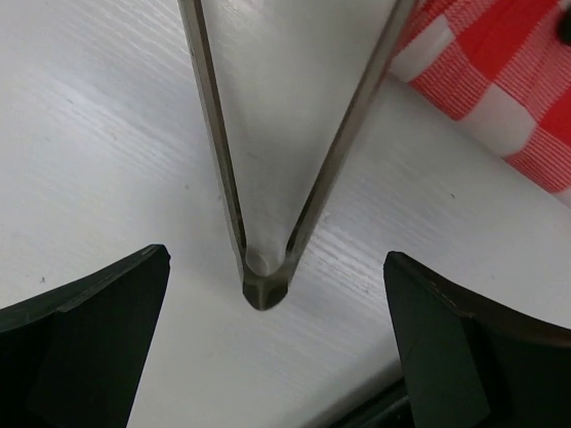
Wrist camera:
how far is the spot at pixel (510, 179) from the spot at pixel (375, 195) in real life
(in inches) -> 2.3 in.
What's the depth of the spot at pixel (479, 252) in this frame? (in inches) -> 7.6 in.
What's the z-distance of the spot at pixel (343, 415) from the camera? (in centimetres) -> 25.9 cm.
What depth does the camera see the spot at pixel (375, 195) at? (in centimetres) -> 18.1 cm.
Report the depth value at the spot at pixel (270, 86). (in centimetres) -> 15.9 cm.
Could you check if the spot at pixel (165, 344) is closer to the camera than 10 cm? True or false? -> False.
